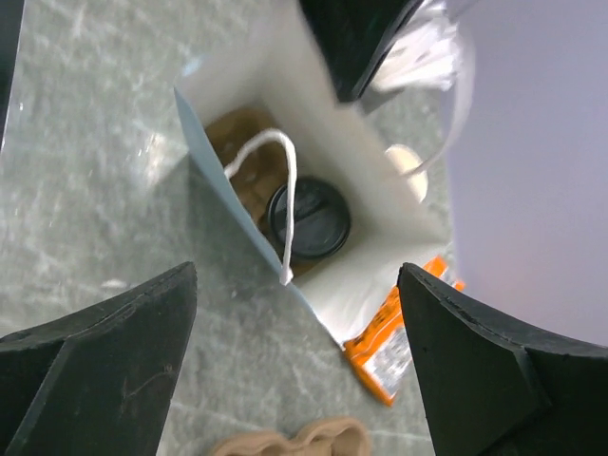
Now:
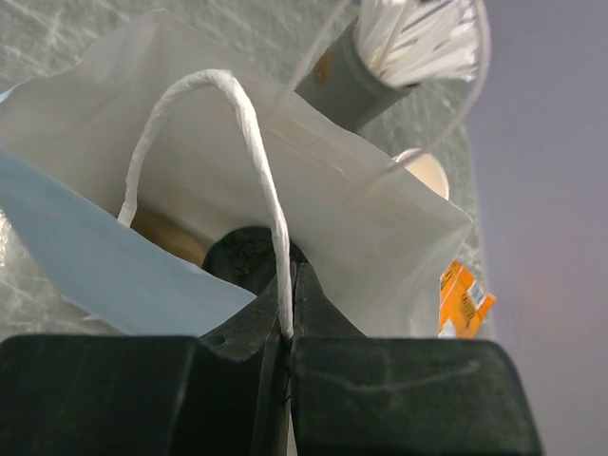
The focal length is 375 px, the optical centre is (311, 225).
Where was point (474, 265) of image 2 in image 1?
[447, 254]
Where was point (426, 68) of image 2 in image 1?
[410, 76]
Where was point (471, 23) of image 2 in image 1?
[450, 37]
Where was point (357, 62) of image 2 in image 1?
hidden
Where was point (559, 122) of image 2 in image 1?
[522, 128]
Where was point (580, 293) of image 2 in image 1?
[536, 277]
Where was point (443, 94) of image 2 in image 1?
[423, 101]
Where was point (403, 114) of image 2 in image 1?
[387, 116]
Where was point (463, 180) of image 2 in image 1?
[438, 178]
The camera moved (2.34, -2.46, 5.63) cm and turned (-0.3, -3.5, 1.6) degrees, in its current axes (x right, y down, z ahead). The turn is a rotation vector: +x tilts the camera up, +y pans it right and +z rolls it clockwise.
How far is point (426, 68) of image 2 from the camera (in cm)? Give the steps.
Match in image 1: (410, 76)
Lens distortion: small
Corrected for the turn = (410, 76) rotated by (0.3, 3.5, -1.6) degrees = (431, 68)
Parallax in x = 431 - 426 = 5 px, too small to triangulate
Depth by eye ≈ 41.5 cm
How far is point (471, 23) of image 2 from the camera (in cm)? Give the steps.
Match in image 1: (450, 37)
Lens distortion: small
Corrected for the turn = (450, 37) rotated by (0.3, 3.5, -1.6) degrees = (472, 26)
Parallax in y = 26 - 23 = 3 px, too small to triangulate
Depth by eye ≈ 40.4 cm
